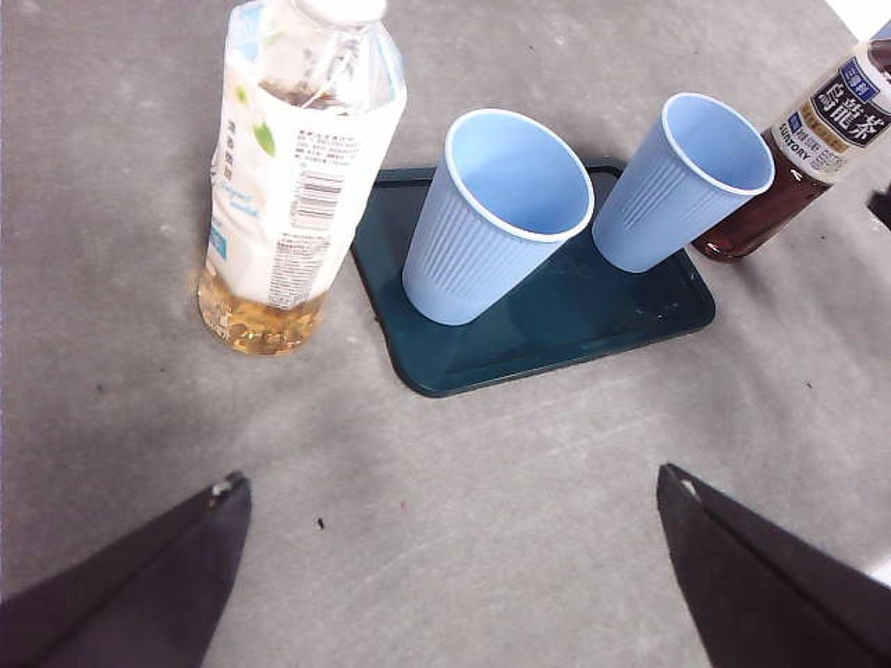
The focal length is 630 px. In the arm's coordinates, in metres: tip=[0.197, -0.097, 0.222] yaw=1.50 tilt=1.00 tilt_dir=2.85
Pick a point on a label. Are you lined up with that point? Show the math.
Label: at (295, 170)
Where the gripper would land, going straight down: (311, 648)
Offset right in the image ≈ -0.044 m
Offset up in the image ≈ 0.127 m
Image right, in the arm's axes = (cos(yaw), sin(yaw)) = (cos(1.50), sin(1.50)) = (0.071, 0.997)
Image up, in the arm's axes = (-sin(yaw), cos(yaw)) = (-0.997, 0.071)
Move = offset right × image right + offset up × image up = -0.044 × (0.071, 0.997) + 0.127 × (-0.997, 0.071) = (-0.130, -0.035) m
Goal = tip + move = (0.197, -0.097) + (-0.130, -0.035) = (0.067, -0.132) m
Distance to move = √((-0.130)² + (-0.035)²) = 0.135 m
Lined up (within 0.02 m)? 0.135 ≥ 0.02, so no
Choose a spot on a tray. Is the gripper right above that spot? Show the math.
Tray: at (579, 309)
Where the gripper would land, going straight down: (311, 648)
Offset right in the image ≈ 0.153 m
Offset up in the image ≈ 0.214 m
Image right, in the arm's axes = (cos(yaw), sin(yaw)) = (cos(1.50), sin(1.50)) = (0.071, 0.997)
Image up, in the arm's axes = (-sin(yaw), cos(yaw)) = (-0.997, 0.071)
Move = offset right × image right + offset up × image up = 0.153 × (0.071, 0.997) + 0.214 × (-0.997, 0.071) = (-0.202, 0.168) m
Goal = tip + move = (0.197, -0.097) + (-0.202, 0.168) = (-0.005, 0.071) m
Distance to move = √((-0.202)² + 0.168²) = 0.263 m
Lined up (within 0.02 m)? 0.263 ≥ 0.02, so no
